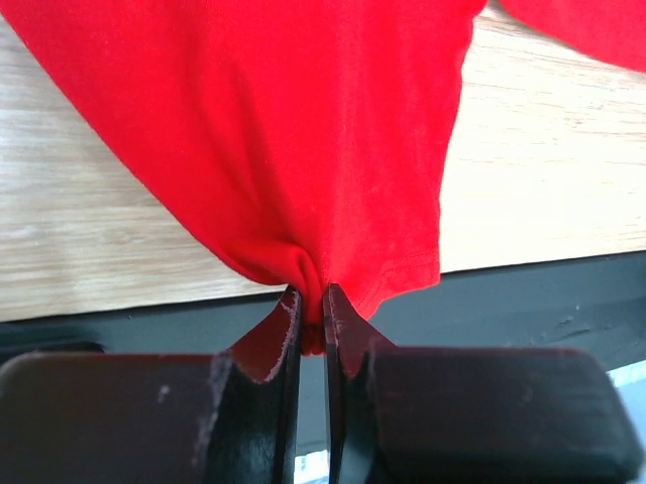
Input: Give me the depth of pixel 629,58. Measure in millimeters.
Output: Roughly 217 millimetres.
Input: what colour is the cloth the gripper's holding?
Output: The cloth is bright red.
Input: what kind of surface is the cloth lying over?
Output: It's on a light wood-grain surface with a dark edge.
Input: what is distance of pixel 101,101 to the camera
Measure in millimeters.
Output: Roughly 131 millimetres.
Input: Pixel 87,274 is how far from the camera? Measure in millimeters.
Output: Roughly 152 millimetres.
Input: camera to the red cloth at 304,132 distance pls
Measure in millimeters.
Output: Roughly 153 millimetres.
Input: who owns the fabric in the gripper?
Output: can't tell from the photo
